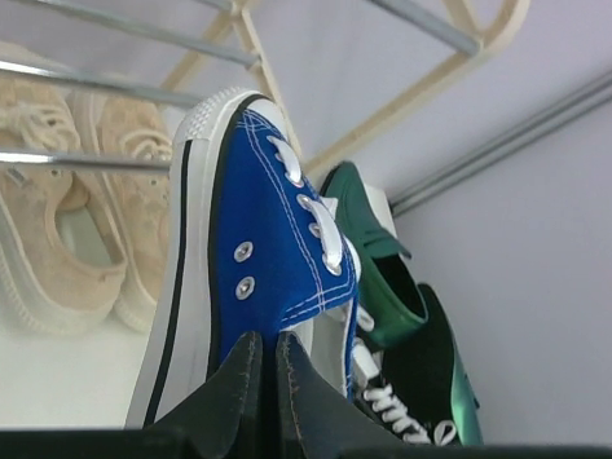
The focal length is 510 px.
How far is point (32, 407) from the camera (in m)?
0.398
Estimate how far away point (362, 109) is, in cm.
70.6
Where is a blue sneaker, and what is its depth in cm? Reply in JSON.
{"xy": [258, 252], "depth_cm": 16.0}
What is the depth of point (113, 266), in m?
0.357
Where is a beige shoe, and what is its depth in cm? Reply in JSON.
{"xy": [62, 295], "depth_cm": 36.2}
